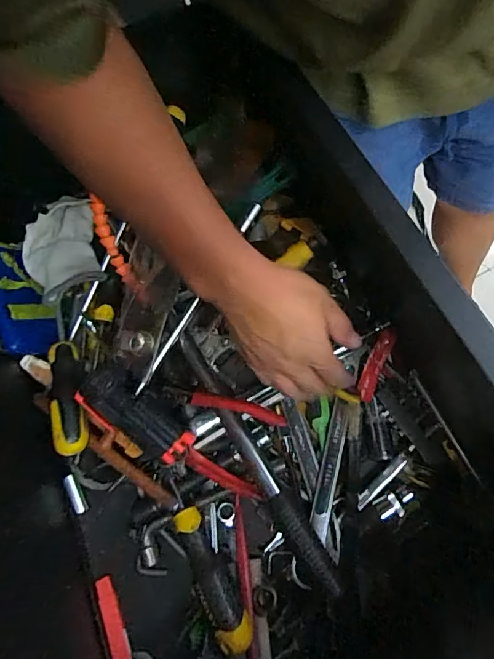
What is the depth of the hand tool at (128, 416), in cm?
42.6
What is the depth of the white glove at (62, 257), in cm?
50.8
